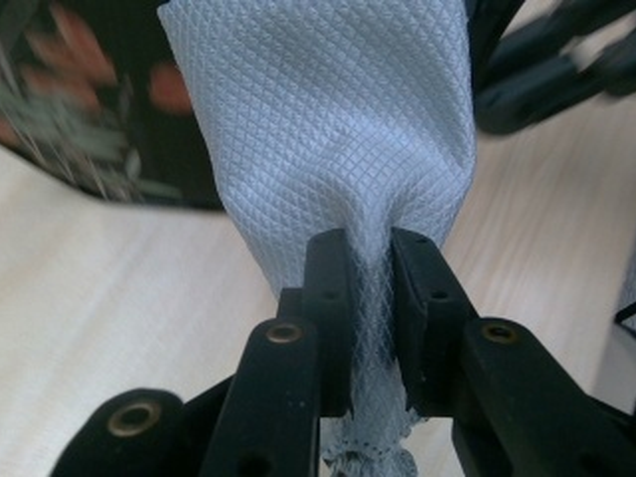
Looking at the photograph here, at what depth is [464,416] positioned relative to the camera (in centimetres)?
7.2

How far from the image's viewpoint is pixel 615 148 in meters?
0.256

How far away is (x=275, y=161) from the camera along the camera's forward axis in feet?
0.314

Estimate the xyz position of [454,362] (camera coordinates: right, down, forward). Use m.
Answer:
(0.023, 0.021, 0.073)

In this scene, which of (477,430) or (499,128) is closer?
(477,430)

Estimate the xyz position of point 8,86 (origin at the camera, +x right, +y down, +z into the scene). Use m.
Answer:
(-0.098, -0.048, 0.137)

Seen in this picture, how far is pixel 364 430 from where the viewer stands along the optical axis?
85mm

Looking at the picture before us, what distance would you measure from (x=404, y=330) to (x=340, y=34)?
0.059 m

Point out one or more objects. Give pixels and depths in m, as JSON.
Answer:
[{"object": "diamond weave", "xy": [332, 130], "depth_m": 0.094}]

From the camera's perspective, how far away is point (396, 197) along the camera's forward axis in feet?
0.302

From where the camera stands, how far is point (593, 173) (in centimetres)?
24.8

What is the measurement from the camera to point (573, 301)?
222mm

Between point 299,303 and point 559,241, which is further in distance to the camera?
point 559,241

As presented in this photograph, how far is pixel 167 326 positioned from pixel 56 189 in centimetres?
8.4

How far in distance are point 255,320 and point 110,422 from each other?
145 millimetres

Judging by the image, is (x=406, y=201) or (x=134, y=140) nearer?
(x=406, y=201)

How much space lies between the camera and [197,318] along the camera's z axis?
0.196 m

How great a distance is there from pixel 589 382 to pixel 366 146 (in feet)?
0.641
